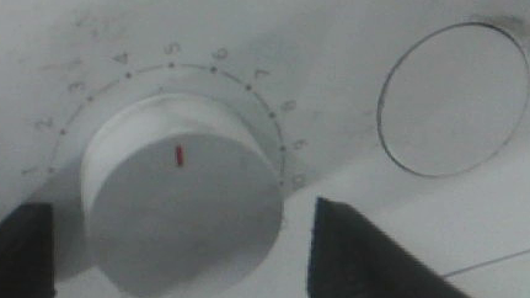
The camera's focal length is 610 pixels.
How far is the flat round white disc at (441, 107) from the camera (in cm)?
12.9
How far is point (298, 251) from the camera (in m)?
0.141
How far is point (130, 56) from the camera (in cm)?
11.7
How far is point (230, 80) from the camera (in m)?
0.122
